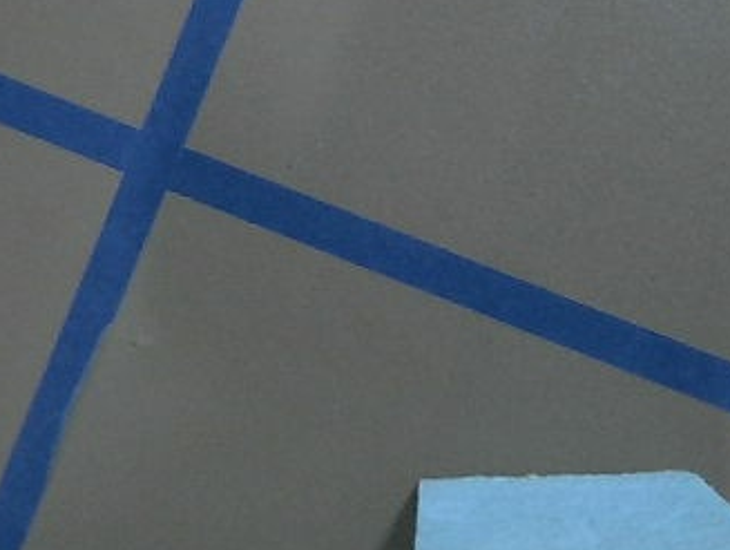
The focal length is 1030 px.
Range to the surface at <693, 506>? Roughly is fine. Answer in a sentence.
That's 19cm.

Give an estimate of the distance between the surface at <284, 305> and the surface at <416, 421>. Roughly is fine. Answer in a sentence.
I get 4cm.

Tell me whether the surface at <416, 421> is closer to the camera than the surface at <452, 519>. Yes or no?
no

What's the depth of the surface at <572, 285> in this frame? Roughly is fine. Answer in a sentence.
It's 22cm away.

